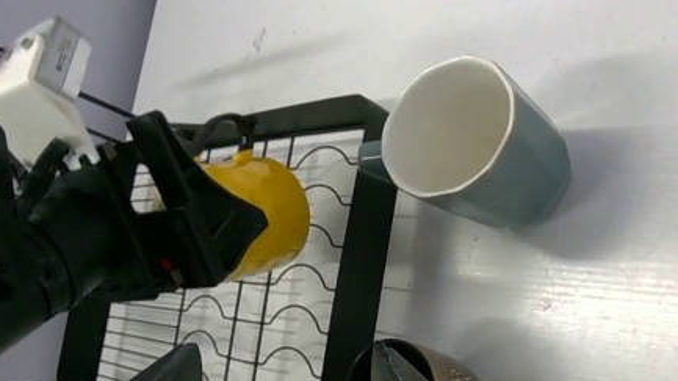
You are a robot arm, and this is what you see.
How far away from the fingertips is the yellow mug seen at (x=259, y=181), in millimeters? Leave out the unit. 302
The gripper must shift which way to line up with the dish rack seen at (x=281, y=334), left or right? left
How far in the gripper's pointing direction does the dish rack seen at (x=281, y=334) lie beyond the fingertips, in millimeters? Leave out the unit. 231
